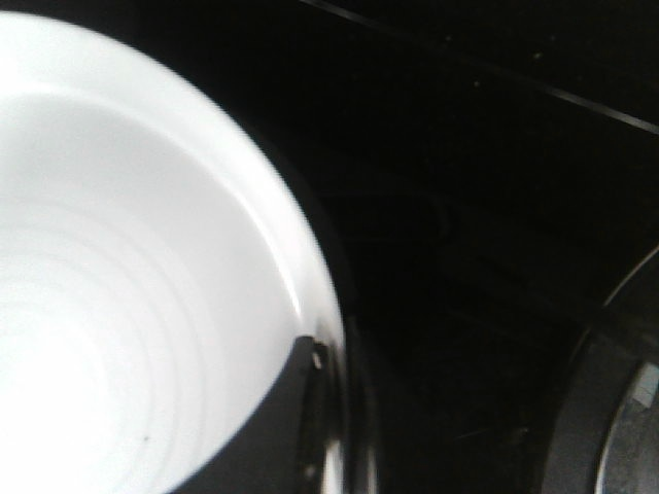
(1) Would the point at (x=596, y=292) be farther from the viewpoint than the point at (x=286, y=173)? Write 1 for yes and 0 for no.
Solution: 0
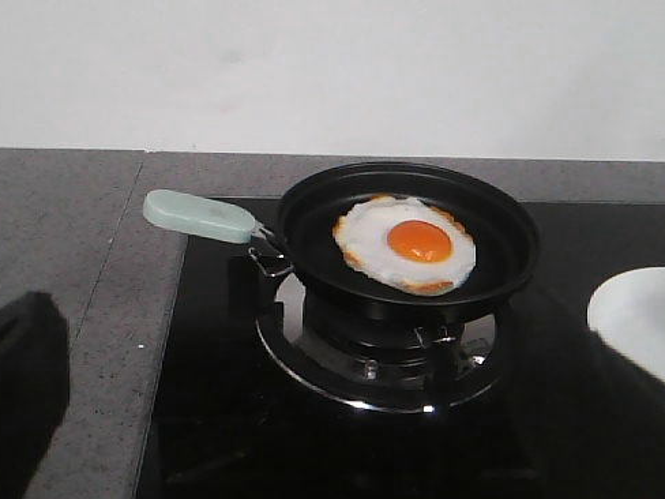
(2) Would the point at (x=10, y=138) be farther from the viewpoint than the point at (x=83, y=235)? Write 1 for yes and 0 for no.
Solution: 1
